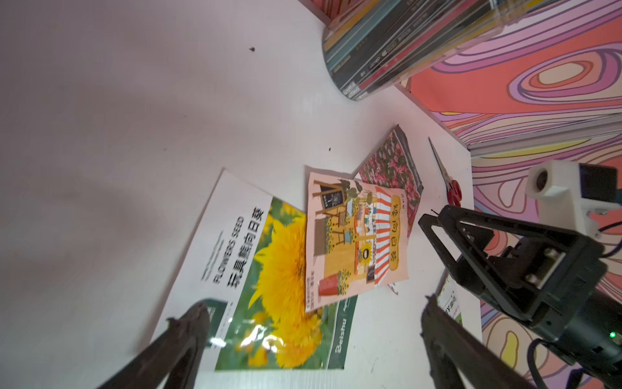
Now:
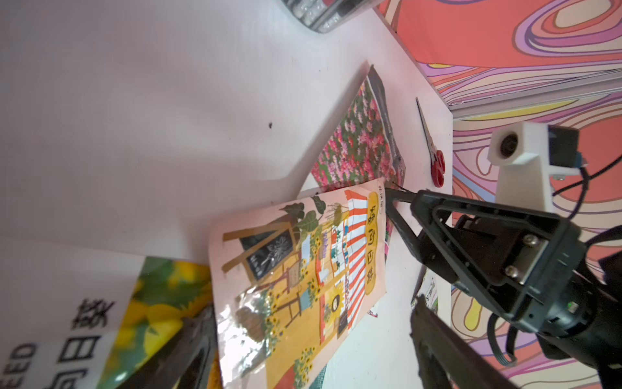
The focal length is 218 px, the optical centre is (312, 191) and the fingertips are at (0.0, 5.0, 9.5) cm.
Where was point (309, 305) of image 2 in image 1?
[349, 241]
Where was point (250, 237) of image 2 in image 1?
[324, 186]
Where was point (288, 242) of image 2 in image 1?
[340, 197]
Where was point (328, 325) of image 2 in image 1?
[360, 265]
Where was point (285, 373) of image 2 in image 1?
[333, 274]
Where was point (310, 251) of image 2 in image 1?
[352, 210]
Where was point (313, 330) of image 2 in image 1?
[351, 260]
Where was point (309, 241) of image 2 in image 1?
[352, 204]
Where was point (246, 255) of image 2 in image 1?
[322, 193]
